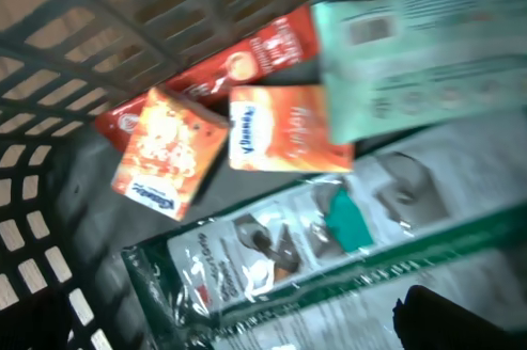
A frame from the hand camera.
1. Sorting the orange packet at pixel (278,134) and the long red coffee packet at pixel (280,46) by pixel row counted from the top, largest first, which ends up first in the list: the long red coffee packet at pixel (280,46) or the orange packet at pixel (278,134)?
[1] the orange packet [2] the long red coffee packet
[1] the orange packet
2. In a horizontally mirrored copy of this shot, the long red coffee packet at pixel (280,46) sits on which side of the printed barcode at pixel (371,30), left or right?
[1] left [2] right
[2] right
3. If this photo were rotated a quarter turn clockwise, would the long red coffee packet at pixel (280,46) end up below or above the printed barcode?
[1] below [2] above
[2] above
